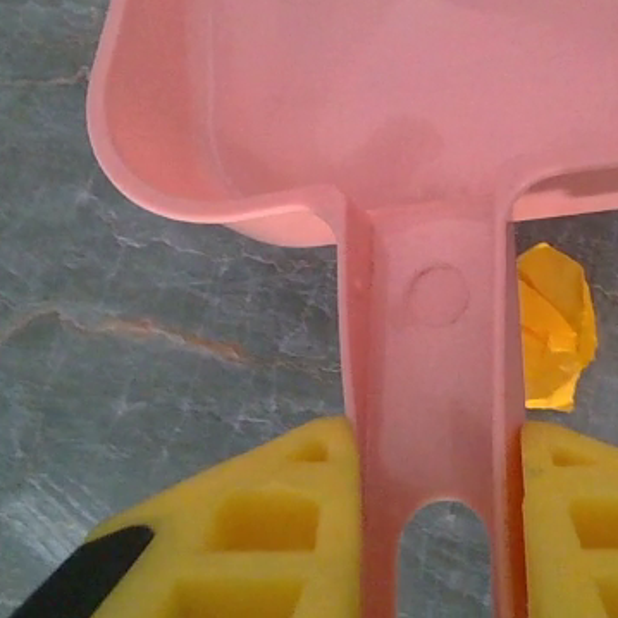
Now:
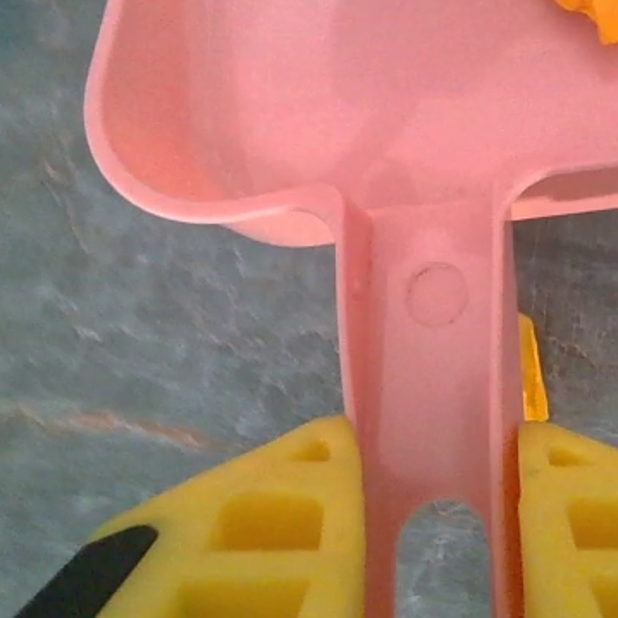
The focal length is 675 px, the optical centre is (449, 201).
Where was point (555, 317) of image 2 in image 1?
[600, 267]
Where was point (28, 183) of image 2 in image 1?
[64, 84]
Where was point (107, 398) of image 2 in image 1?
[146, 306]
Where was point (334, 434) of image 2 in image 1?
on the gripper
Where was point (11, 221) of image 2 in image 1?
[45, 121]
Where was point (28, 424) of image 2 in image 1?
[63, 325]
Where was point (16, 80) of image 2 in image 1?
out of view
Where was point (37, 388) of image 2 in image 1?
[72, 290]
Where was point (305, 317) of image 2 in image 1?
hidden
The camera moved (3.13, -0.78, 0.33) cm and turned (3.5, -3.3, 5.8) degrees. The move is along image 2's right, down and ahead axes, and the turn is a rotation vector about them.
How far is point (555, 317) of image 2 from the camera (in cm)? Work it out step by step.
In image 1: (600, 267)
Lens distortion: small
Corrected for the turn = (600, 267) rotated by (-3.5, 3.3, -5.8) degrees = (651, 292)
Shift in x = 651 - 555 = 96 px
Pixels from centre = 651 - 449 = 202 px
Depth = (focal length * move right - pixels from centre * move ahead) / shift = (675 * 3.13 - 202 * 0.33) / 96 = (2112.75 - 66.66) / 96 = 2046.09 / 96 = 21.3 cm
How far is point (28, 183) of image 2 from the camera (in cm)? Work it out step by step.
In image 1: (64, 84)
Lens distortion: small
Corrected for the turn = (64, 84) rotated by (-3.5, 3.3, -5.8) degrees = (109, 165)
Shift in x = 109 - 28 = 81 px
Pixels from centre = 109 - 449 = -340 px
Depth = (focal length * move right - pixels from centre * move ahead) / shift = (675 * 3.13 - (-340) * 0.33) / 81 = (2112.75 - (-112.2)) / 81 = 2224.95 / 81 = 27.5 cm
